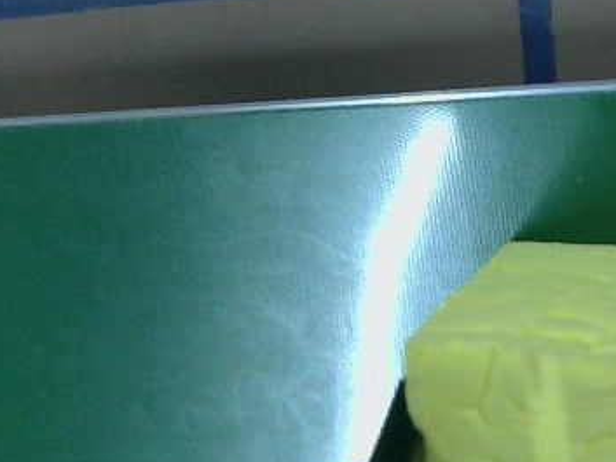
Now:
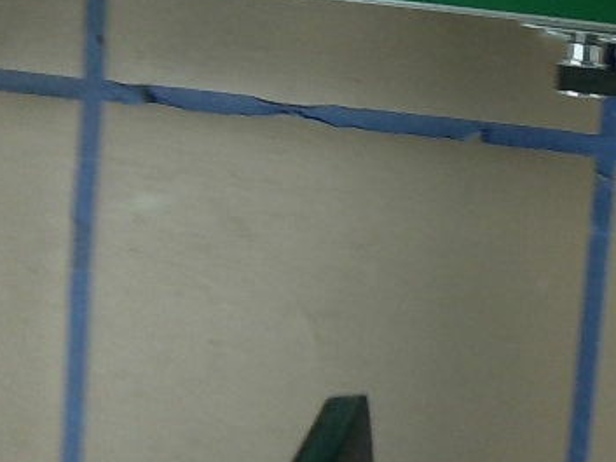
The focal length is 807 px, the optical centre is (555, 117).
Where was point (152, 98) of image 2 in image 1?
out of view
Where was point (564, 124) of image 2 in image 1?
out of view
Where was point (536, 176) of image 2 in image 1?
out of view
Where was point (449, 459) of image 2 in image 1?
out of view
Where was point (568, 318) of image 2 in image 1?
out of view
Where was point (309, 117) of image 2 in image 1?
out of view
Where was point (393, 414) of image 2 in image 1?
out of view
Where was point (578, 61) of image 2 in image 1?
out of view
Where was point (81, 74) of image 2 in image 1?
out of view
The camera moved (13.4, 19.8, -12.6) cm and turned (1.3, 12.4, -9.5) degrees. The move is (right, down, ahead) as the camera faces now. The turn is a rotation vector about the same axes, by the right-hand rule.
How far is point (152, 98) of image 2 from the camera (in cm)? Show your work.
In image 1: out of view, so can't triangulate
Depth by eye ~ 37.5 cm
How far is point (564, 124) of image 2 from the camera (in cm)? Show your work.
In image 1: out of view, so can't triangulate
Depth by eye ~ 36.9 cm
